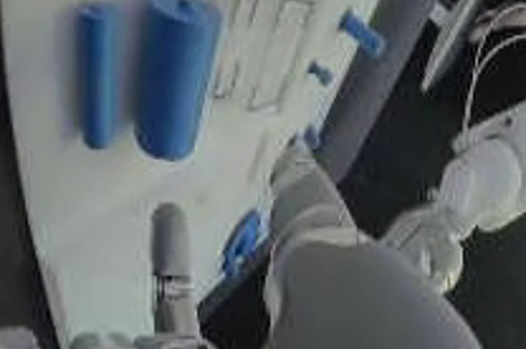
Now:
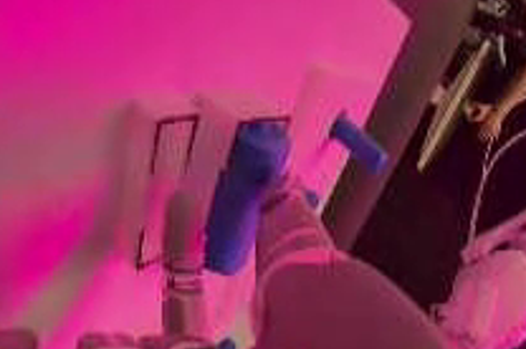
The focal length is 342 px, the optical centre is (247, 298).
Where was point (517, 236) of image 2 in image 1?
[501, 129]
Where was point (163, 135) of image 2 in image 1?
[240, 3]
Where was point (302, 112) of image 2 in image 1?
[321, 3]
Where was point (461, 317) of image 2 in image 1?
[455, 191]
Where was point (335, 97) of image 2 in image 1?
out of view
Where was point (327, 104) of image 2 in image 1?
[337, 1]
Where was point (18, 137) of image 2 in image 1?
out of view
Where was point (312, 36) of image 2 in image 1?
out of view
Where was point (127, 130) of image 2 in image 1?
out of view
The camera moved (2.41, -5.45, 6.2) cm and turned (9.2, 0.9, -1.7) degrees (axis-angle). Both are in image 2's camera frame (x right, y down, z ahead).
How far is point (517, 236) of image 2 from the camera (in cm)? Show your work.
In image 1: (501, 129)
Lens distortion: too large to triangulate
Depth by eye ≈ 32.7 cm
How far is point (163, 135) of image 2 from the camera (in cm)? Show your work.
In image 1: (240, 3)
Lens distortion: too large to triangulate
Depth by eye ≈ 10.6 cm
